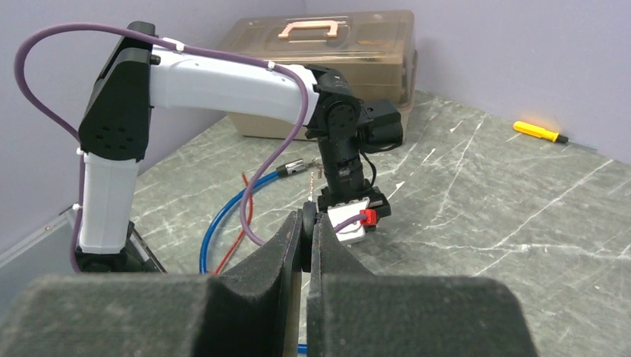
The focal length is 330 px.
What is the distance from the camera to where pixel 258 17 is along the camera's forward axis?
2.450 ft

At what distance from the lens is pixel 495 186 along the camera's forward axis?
23.82 inches

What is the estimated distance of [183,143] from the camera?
871 millimetres

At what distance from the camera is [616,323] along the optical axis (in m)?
0.434

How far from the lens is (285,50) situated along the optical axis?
641 mm

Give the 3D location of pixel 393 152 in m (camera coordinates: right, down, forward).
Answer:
(0.168, -0.055, 0.702)

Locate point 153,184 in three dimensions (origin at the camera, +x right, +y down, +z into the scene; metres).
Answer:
(-0.374, 0.014, 0.765)

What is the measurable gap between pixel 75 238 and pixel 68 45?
38.2 centimetres

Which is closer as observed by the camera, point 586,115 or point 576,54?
point 576,54

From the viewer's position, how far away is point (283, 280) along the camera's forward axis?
0.075 metres

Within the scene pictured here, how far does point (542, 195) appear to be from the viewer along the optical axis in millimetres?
575

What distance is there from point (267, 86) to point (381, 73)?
301 millimetres

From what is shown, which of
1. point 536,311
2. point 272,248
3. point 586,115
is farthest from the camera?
point 586,115

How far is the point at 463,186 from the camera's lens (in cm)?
61.7

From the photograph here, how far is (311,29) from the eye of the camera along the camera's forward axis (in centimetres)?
67.5

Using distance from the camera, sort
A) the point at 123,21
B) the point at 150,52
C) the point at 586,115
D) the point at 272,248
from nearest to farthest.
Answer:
the point at 272,248 → the point at 150,52 → the point at 586,115 → the point at 123,21

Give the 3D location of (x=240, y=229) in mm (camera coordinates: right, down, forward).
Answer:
(-146, 99, 642)

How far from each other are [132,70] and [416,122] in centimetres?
59.8

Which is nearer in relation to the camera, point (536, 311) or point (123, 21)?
point (536, 311)

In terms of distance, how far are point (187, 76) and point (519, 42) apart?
58.8 centimetres

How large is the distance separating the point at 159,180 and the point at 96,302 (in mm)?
814

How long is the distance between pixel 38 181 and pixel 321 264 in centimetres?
82.6

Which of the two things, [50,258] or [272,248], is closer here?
[272,248]
